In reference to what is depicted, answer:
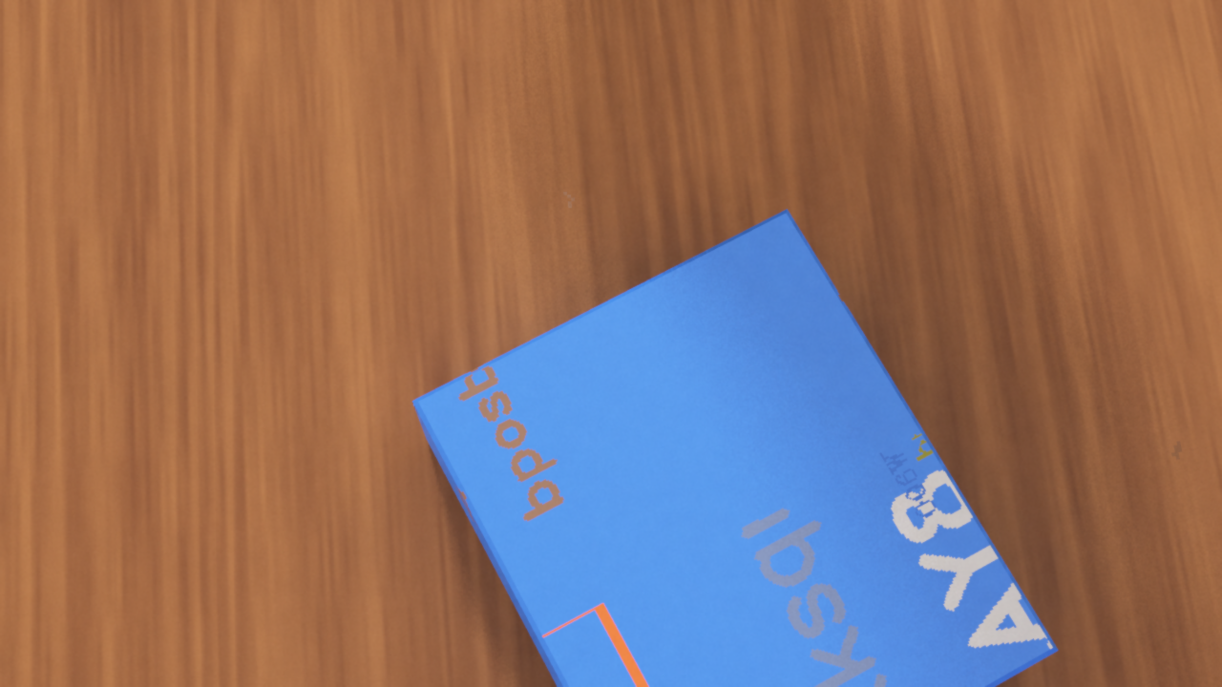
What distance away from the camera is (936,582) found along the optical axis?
0.955 feet

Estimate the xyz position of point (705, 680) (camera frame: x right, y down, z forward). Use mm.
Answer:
(15, 55, 286)

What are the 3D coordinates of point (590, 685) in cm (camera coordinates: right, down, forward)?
(-0.3, 5.5, 28.6)

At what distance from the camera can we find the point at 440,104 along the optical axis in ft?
1.137

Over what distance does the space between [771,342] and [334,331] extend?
85mm

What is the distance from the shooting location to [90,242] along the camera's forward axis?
0.337 metres

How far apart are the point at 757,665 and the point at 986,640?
0.124ft

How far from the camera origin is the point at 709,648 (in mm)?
287

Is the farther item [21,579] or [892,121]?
[892,121]

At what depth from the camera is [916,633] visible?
0.946 feet

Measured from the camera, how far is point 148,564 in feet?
1.046

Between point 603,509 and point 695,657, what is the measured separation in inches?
1.13

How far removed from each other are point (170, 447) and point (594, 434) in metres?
0.083

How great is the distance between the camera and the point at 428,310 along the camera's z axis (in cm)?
33.4

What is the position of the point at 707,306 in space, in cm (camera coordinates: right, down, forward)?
(1.7, -0.6, 30.5)

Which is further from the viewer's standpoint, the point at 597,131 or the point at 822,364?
the point at 597,131

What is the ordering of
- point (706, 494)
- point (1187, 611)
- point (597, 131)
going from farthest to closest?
point (597, 131) > point (1187, 611) > point (706, 494)

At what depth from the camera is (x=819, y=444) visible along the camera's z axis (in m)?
0.298

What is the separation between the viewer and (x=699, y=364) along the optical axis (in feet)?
0.991

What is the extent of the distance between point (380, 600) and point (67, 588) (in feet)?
0.185

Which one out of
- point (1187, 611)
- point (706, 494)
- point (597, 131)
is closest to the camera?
point (706, 494)

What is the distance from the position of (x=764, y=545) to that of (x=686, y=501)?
0.015 m
